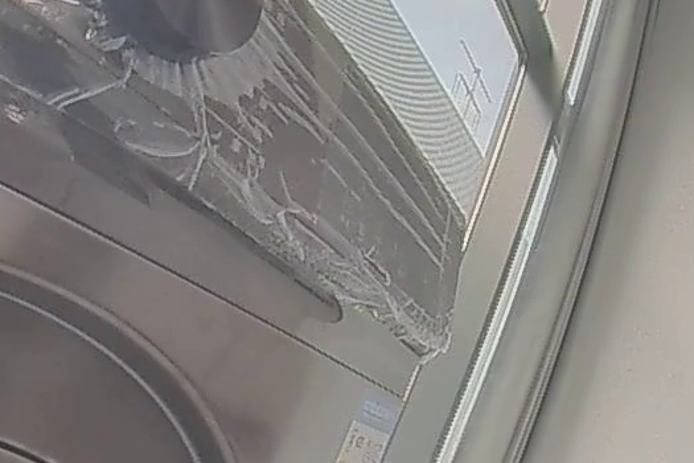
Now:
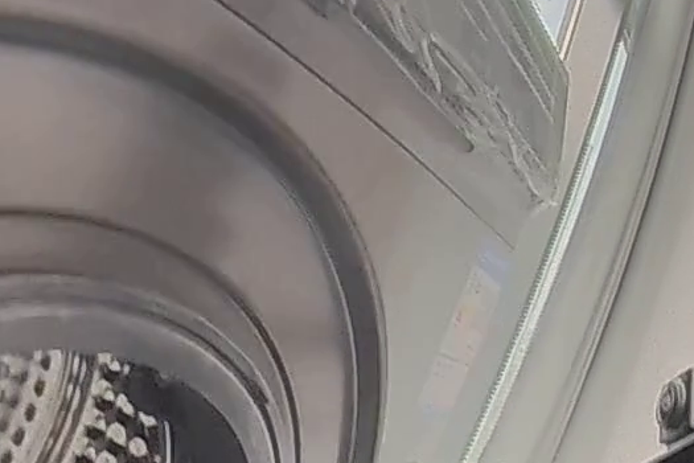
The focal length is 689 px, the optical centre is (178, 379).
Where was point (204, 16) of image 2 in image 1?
[10, 212]
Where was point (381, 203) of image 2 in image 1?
[236, 375]
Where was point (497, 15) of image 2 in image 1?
[375, 169]
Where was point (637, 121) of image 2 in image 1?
[565, 227]
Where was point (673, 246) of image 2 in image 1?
[600, 349]
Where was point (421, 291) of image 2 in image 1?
[289, 454]
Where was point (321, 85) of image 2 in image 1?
[156, 268]
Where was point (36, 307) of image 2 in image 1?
out of view
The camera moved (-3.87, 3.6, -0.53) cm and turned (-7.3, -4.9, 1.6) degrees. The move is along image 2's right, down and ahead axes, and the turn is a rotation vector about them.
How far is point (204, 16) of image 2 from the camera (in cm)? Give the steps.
Same point in image 1: (10, 212)
Lens distortion: too large to triangulate
Depth by eye ≈ 18.1 cm
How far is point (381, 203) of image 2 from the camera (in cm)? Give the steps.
Same point in image 1: (236, 375)
Lens distortion: too large to triangulate
Depth by eye ≈ 27.8 cm
